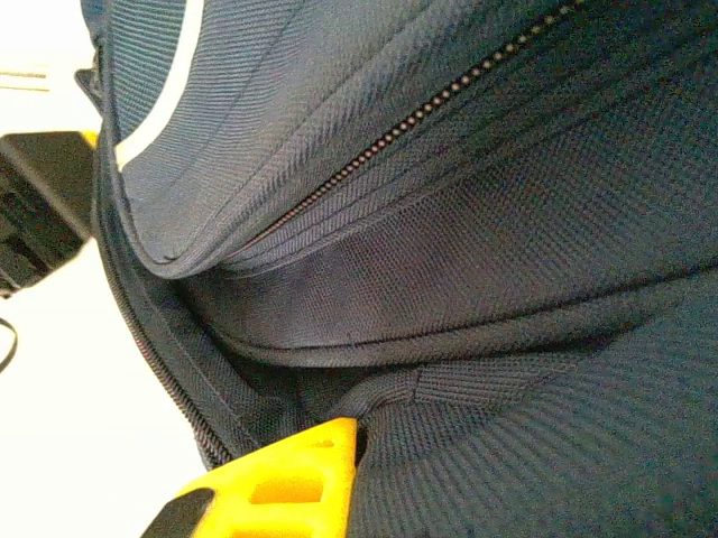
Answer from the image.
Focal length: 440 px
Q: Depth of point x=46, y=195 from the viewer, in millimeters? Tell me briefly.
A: Somewhere near 184 millimeters.
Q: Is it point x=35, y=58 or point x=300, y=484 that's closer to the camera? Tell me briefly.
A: point x=300, y=484
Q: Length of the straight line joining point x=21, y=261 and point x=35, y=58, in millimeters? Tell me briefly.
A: Approximately 592 millimeters.
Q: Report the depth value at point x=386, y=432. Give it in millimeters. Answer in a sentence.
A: It's roughly 82 millimeters from the lens.
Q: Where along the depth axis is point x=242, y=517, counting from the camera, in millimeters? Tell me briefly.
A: Depth: 58 millimeters.
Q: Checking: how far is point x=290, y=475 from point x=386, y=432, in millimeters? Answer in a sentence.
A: It comes to 20 millimeters.
